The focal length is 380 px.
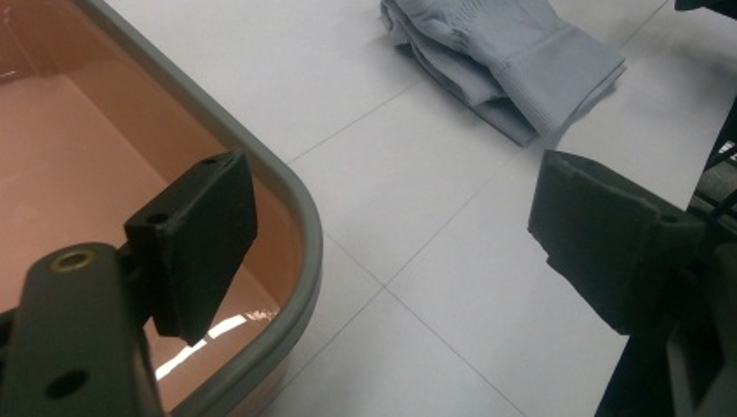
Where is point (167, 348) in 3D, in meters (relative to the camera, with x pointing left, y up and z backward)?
(0.084, -0.058, -0.156)

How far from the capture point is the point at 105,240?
17.8cm

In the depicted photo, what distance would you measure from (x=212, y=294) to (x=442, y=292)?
13.0cm

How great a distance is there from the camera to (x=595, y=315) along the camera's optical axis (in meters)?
0.198

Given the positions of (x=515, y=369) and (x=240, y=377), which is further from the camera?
(x=515, y=369)

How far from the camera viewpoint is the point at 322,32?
312 mm

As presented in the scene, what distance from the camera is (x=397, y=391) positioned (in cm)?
16.2

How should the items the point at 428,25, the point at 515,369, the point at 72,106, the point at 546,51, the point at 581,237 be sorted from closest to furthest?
the point at 581,237
the point at 515,369
the point at 72,106
the point at 428,25
the point at 546,51

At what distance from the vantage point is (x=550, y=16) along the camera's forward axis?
1.017ft

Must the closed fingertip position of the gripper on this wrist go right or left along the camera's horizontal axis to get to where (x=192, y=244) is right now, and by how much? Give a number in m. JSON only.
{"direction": "left", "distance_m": 0.040}

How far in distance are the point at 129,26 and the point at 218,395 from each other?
13.6cm

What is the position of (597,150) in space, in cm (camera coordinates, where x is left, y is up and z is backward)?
(-16.9, 4.3, -27.7)

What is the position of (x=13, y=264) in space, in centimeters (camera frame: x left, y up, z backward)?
(15.7, -2.5, -16.5)

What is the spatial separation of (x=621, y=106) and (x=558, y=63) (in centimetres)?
7.3

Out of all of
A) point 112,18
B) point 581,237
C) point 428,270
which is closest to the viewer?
point 581,237

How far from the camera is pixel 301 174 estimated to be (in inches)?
8.66

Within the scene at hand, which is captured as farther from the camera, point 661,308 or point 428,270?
point 428,270

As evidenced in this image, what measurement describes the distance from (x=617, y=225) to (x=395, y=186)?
154 mm

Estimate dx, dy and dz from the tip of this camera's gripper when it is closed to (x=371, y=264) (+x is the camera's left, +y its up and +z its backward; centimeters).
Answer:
(0.3, -3.3, -8.6)

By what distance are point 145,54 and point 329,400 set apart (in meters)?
0.151

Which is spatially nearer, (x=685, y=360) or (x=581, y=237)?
(x=685, y=360)

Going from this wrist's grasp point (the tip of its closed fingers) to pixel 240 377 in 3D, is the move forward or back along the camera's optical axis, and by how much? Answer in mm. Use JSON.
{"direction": "back", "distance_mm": 30}

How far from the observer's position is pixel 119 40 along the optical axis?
5.72 inches

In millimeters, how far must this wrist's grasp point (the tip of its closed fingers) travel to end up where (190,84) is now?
77

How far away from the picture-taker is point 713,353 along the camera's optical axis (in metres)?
0.061

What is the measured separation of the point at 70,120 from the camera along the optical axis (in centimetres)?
21.5

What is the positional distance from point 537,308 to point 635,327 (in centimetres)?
12.5
